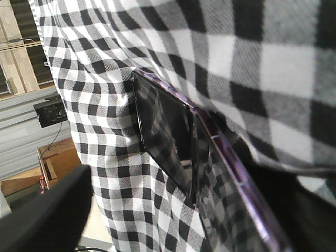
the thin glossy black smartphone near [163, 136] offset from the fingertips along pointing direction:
54 mm.
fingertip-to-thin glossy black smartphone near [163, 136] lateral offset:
Left: 3 mm.
